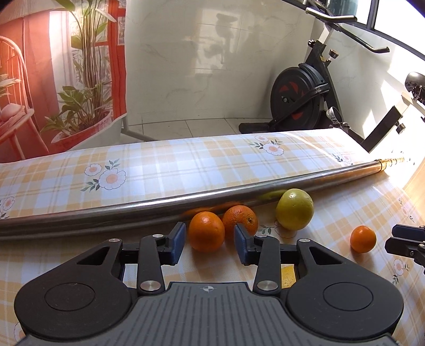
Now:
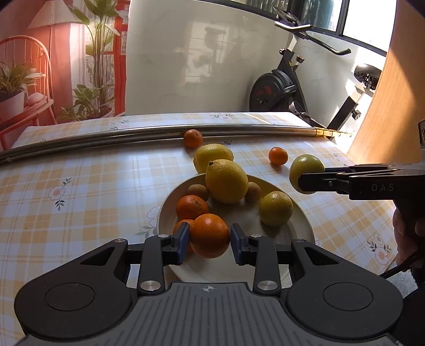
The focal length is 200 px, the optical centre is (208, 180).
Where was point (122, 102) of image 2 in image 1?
[122, 102]
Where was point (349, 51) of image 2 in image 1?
[388, 50]
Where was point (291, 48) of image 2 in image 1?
[323, 40]
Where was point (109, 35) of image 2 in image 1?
[102, 22]
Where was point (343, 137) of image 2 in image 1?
[398, 166]
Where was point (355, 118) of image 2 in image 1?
[399, 132]
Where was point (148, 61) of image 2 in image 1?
[152, 52]
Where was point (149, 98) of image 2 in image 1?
[154, 95]
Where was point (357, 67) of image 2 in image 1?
[409, 76]
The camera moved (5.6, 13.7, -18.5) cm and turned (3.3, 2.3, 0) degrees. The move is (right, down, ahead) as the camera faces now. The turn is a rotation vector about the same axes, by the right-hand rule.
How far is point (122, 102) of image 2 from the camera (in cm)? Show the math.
Same point in image 1: (122, 102)
Lens distortion: too large to triangulate
Depth: about 109.3 cm
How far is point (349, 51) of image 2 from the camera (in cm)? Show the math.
Same point in image 1: (388, 50)
Lens distortion: too large to triangulate
Depth: about 78.2 cm
